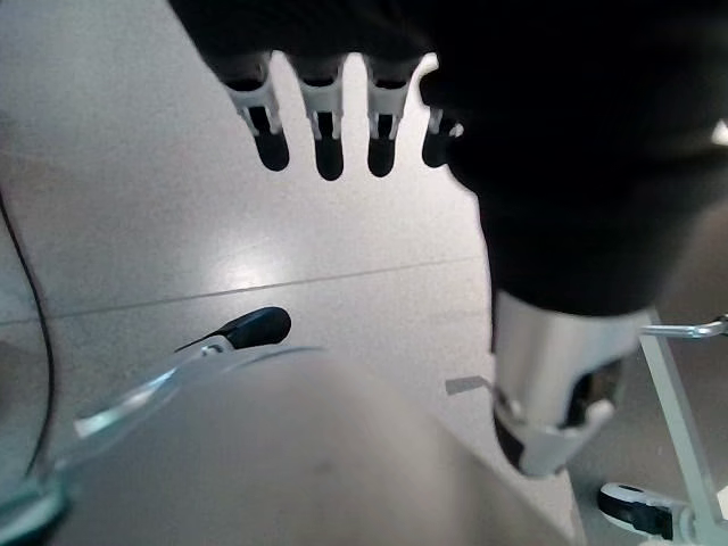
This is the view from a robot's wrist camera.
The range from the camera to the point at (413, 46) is 80 millimetres.
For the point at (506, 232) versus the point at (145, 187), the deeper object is the point at (145, 187).
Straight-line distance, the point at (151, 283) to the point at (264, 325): 201 millimetres.
